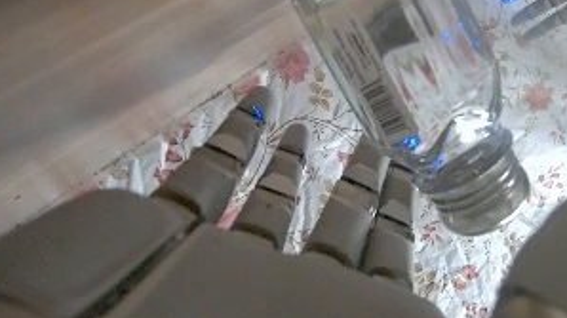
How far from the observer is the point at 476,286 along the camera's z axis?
2.655 feet

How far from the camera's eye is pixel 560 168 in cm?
84.9

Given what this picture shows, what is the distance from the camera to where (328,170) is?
745mm

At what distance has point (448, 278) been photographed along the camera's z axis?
798 millimetres

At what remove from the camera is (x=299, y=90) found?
0.73 meters

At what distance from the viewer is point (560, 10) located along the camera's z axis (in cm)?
43.9

